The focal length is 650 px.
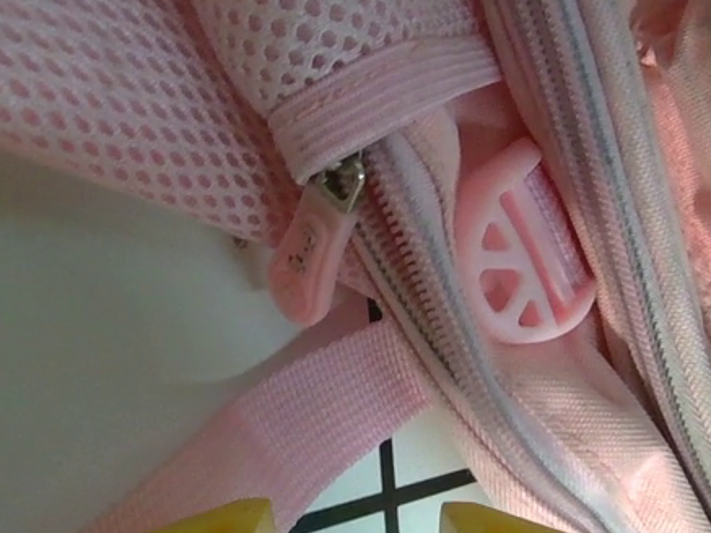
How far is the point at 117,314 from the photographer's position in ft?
0.352

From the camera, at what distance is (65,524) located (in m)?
0.098

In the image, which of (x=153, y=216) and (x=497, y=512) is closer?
(x=497, y=512)

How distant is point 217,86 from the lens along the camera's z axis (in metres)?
0.092

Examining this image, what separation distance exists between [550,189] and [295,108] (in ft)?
0.172

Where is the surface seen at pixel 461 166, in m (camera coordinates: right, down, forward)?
(0.018, -0.017, 0.110)

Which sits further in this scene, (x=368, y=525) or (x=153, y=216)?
(x=368, y=525)

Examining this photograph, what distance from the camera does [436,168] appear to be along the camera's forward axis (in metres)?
0.096

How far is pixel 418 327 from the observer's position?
4.09 inches

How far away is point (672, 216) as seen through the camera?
11.6 centimetres

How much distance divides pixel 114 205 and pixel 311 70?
4.4 centimetres

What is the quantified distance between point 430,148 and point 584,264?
0.044m

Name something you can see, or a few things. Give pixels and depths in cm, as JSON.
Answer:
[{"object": "pink strap", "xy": [267, 459], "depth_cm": 11.7}]

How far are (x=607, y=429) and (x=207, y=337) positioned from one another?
0.075 m

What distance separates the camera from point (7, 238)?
0.098 m

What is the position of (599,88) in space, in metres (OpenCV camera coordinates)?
(0.040, -0.029, 0.108)

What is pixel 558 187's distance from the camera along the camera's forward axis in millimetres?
116

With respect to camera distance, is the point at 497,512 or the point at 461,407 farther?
the point at 461,407
